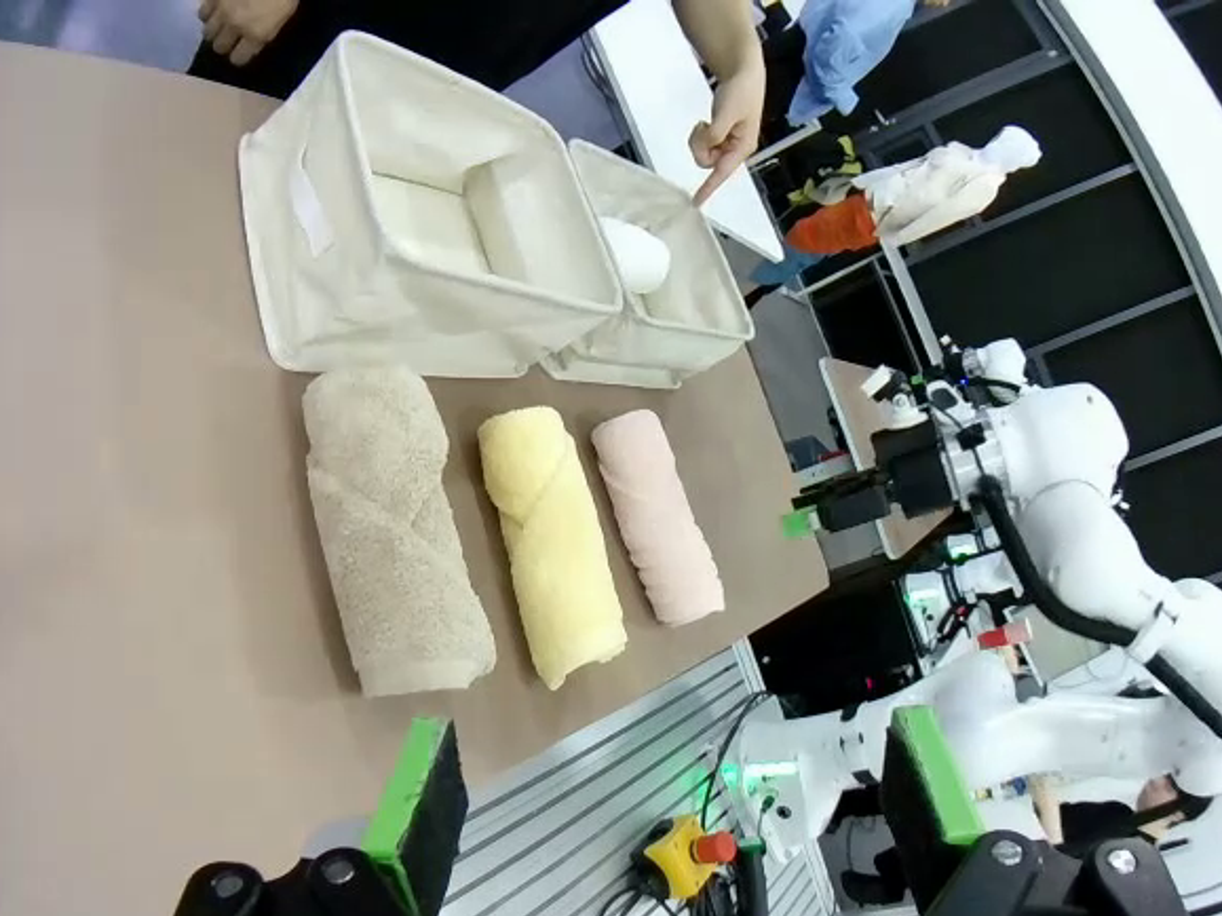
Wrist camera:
| lens-to-pinkish cream towel at x=661, y=537 distance (millimetres) | 744 |
| the yellow towel at x=530, y=465 max extent (millimetres) | 204 |
| more distant: the tan towel at x=414, y=621 or the yellow towel at x=530, y=465 | yellow towel |
